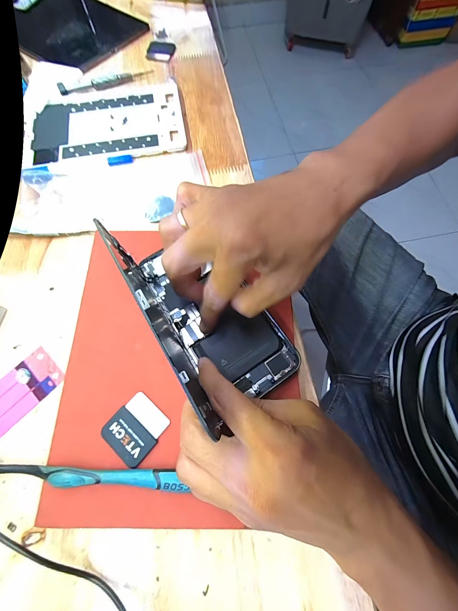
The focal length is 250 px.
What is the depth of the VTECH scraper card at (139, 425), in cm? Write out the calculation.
Endpoints: (158, 408), (114, 452)
Physical size ≈ 4.9 cm
Apparent size = √((158 - 114)² + (452 - 408)²) = 62 px
Distance from the camera = focal length × physical size / apparent size = 250 × 4.9 / 62 = 19.8 cm
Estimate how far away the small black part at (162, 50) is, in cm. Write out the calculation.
Endpoints: (146, 51), (175, 51)
Physical size ≈ 4.3 cm
Apparent size = 175 - 146 = 29 px
Distance from the camera = focal length × physical size / apparent size = 250 × 4.3 / 29 = 37.1 cm
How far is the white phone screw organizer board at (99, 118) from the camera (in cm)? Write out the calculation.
Endpoints: (32, 138), (182, 117)
Physical size ≈ 19.5 cm
Apparent size = √((182 - 32)² + (138 - 117)²) = 151 px
Distance from the camera = focal length × physical size / apparent size = 250 × 19.5 / 151 = 32.3 cm
